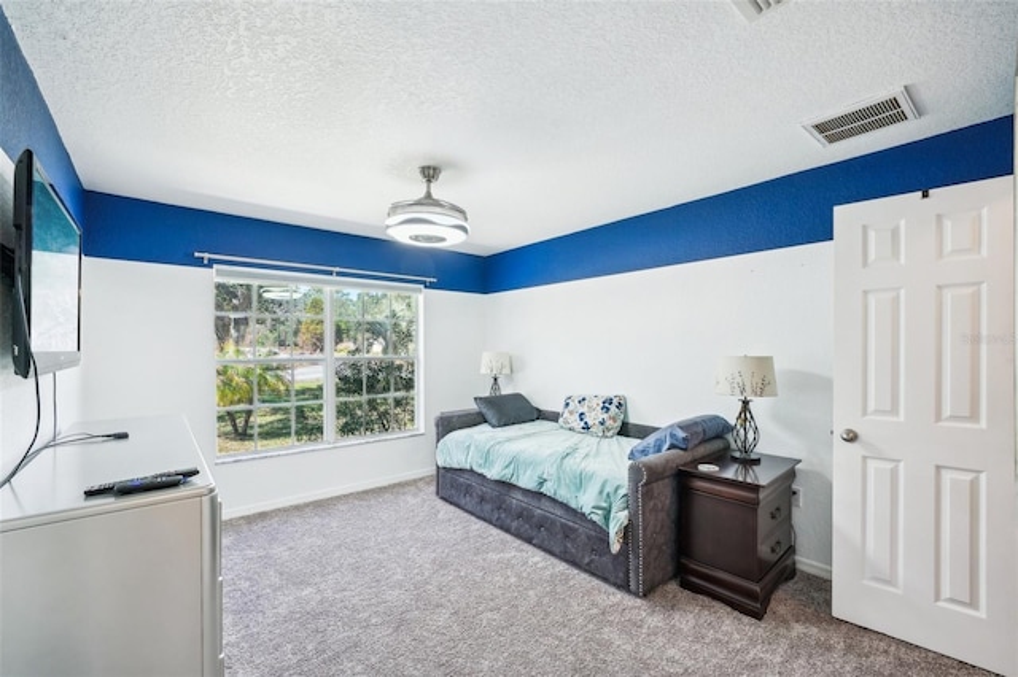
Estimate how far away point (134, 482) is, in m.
1.077
